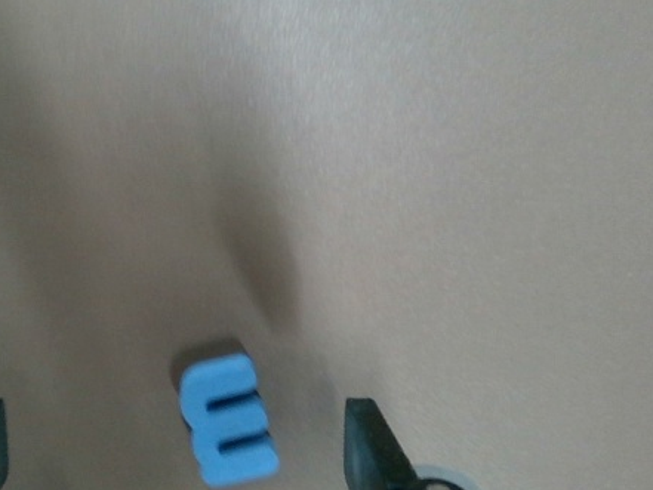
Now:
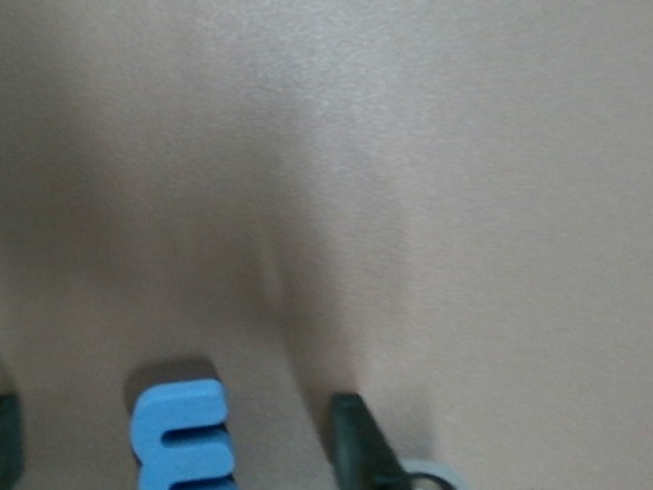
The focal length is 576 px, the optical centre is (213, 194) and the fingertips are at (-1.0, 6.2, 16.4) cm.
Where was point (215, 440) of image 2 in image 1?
[250, 404]
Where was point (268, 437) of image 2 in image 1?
[293, 397]
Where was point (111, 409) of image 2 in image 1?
[162, 388]
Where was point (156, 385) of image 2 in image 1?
[196, 364]
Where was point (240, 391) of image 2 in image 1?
[266, 362]
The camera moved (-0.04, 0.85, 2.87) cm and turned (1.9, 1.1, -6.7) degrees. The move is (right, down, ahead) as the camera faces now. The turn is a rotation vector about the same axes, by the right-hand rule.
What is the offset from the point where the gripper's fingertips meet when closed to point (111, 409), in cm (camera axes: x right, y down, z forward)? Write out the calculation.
In image 1: (162, 388)
Lens distortion: small
Corrected for the turn = (162, 388) rotated by (-1.9, -1.1, 6.7) degrees = (126, 402)
Shift in x = 126 - 111 = 15 px
Pixels from centre = 126 - 213 = -87 px
Depth = (focal length · move right - pixels from centre · move ahead) / shift = (576 · (-0.04) - (-87) · 2.87) / 15 = (-23.04 - (-249.69)) / 15 = 226.65 / 15 = 15.1 cm
Right of the camera = (x - centre x) · depth / focal length = (111 - 213) · 15.1 / 576 = -2.7 cm
Down from the camera = (y - centre y) · depth / focal length = (409 - 194) · 15.1 / 576 = 5.6 cm
Offset = (right, down, depth) - fingertips = (-2.7, 5.6, 15.1) - (-1.0, 6.2, 16.4) = (-1.7, -0.6, -1.3) cm
Between the fingers? yes
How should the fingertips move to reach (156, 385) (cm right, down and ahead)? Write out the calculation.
In image 1: (196, 364)
Lens distortion: small
Corrected for the turn = (196, 364) rotated by (-1.9, -1.1, 6.7) degrees = (164, 381)
Shift in x = 164 - 156 = 8 px, too small to triangulate
Estimated depth ≈ 14.5 cm
Right of the camera = (x - centre x) · depth / focal length = (156 - 213) · 14.5 / 576 = -1.4 cm
Down from the camera = (y - centre y) · depth / focal length = (385 - 194) · 14.5 / 576 = 4.8 cm
Offset = (right, down, depth) - fingertips = (-1.4, 4.8, 14.5) - (-1.0, 6.2, 16.4) = (-0.4, -1.4, -1.9) cm
Between the fingers? maybe
